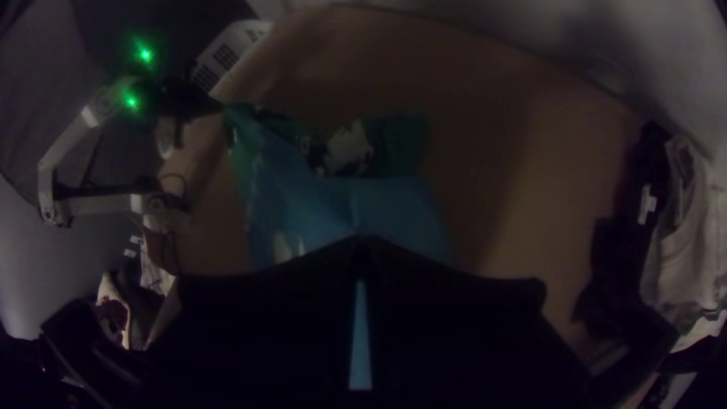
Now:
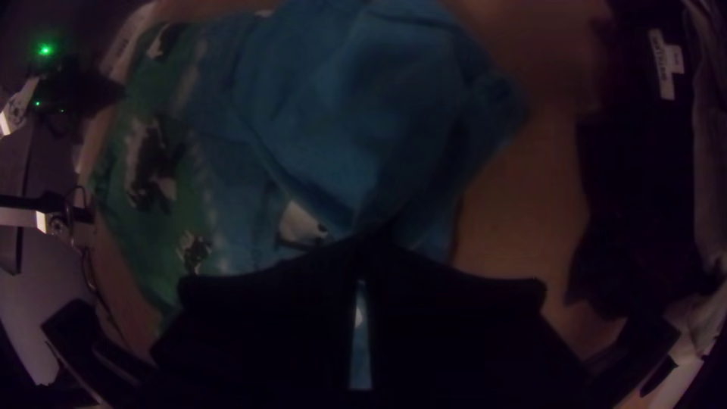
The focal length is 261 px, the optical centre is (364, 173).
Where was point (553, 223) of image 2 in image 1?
[571, 277]
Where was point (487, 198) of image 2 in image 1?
[541, 260]
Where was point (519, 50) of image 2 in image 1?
[575, 175]
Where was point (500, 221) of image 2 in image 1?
[545, 272]
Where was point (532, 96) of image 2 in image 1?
[575, 206]
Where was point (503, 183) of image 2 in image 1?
[550, 253]
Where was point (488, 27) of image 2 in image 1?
[561, 156]
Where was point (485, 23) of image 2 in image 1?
[559, 153]
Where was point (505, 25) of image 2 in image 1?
[571, 155]
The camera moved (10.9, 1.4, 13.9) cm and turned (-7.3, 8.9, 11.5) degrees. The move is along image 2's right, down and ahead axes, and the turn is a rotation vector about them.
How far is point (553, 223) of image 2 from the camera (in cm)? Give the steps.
Match in image 1: (571, 277)
Lens distortion: too large to triangulate
Estimated depth ≈ 14.0 cm
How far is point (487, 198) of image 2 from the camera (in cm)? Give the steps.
Match in image 1: (541, 260)
Lens distortion: too large to triangulate
Estimated depth ≈ 15.6 cm
